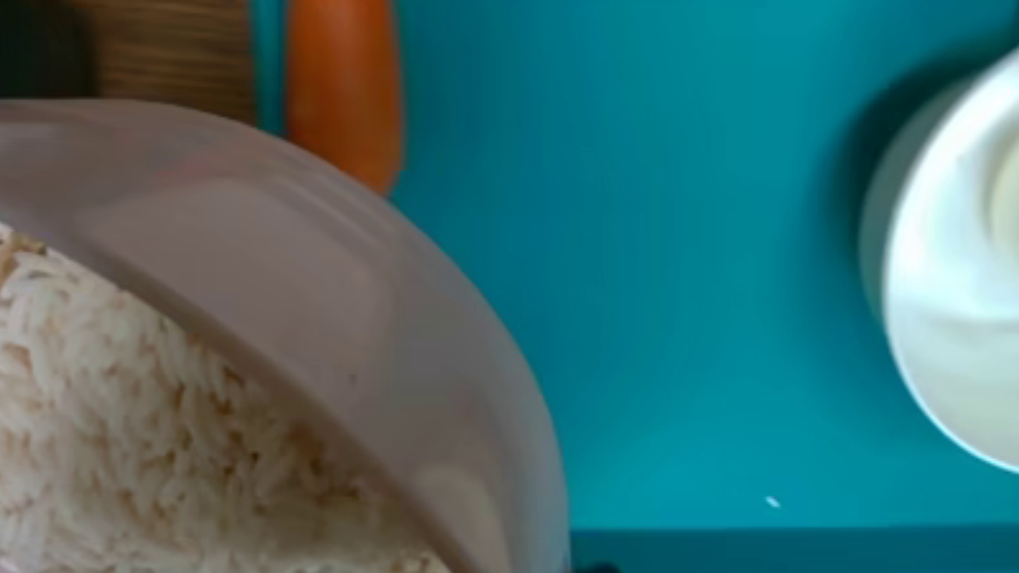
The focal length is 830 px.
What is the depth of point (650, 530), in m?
0.274
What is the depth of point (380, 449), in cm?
6.8
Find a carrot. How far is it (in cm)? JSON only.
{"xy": [345, 115], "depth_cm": 20.6}
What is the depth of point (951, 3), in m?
0.231
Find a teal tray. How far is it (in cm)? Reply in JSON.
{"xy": [655, 113], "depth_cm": 23.7}
